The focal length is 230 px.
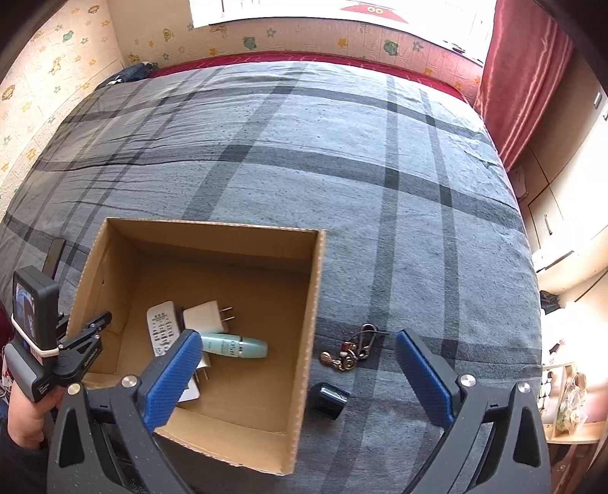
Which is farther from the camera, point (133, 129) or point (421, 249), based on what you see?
point (133, 129)

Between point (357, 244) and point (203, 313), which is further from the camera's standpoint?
point (357, 244)

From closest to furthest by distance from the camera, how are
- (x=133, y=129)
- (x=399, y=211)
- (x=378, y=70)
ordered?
(x=399, y=211), (x=133, y=129), (x=378, y=70)

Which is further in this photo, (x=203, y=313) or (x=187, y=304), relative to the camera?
(x=187, y=304)

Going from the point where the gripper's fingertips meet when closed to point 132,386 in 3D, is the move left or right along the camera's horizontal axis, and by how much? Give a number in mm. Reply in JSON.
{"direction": "left", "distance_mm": 62}

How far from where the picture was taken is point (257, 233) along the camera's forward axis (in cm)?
22.3

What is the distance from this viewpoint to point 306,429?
232 millimetres

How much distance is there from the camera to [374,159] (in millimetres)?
410

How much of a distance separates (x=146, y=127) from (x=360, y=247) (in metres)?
0.706

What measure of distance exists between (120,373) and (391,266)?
0.449m

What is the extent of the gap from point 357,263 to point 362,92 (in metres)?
0.533

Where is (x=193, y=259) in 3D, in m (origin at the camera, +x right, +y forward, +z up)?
(-0.153, 0.315, 0.006)

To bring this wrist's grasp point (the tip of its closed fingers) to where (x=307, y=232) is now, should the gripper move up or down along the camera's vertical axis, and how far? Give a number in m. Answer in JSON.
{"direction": "up", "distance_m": 0.065}

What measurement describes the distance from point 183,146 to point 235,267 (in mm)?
360

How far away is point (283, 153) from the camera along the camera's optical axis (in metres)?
0.419

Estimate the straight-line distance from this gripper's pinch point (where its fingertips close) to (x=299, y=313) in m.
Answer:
0.166

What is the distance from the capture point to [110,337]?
0.821 feet

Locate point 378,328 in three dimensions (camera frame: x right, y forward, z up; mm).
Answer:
(101, 285, -84)

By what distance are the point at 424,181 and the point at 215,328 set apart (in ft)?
1.433

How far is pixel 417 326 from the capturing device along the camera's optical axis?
0.281m

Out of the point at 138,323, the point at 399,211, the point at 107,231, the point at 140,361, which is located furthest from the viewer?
the point at 399,211

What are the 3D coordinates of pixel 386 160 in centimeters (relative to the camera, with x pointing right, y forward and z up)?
(17.0, 41.1, 20.4)

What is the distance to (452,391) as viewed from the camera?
61 mm

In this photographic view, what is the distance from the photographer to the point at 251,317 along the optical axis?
0.959 feet

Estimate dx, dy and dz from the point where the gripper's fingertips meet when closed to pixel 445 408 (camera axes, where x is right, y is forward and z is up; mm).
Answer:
(50, -70, -15)

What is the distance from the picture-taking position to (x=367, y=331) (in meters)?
0.277

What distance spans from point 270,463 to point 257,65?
1005 mm
